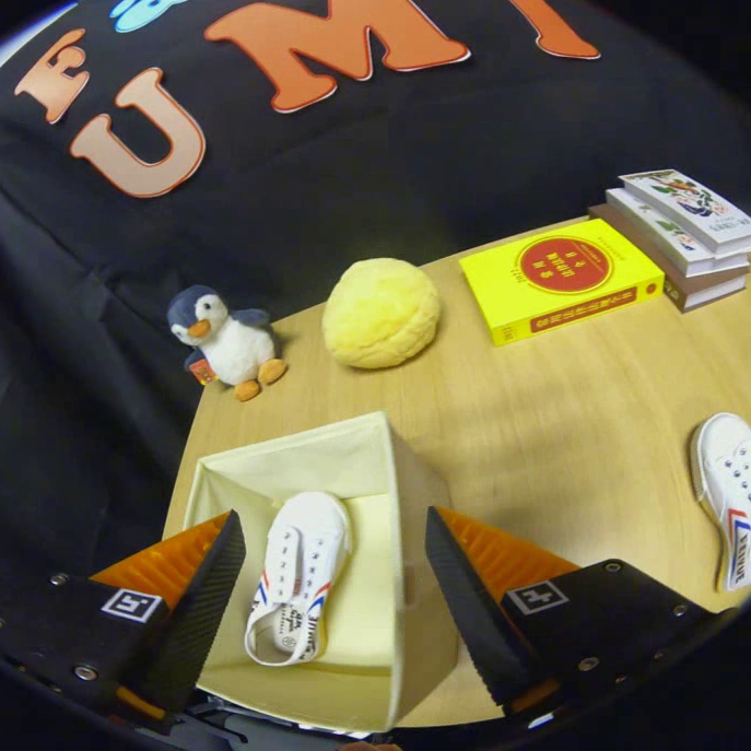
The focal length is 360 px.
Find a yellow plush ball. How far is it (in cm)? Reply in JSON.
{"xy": [384, 301], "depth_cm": 42.9}
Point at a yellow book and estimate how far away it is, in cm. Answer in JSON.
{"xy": [567, 273], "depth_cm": 39.1}
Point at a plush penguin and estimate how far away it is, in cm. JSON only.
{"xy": [227, 333], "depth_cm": 55.6}
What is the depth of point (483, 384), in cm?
40.8
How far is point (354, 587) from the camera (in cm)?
29.6
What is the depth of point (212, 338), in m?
0.552
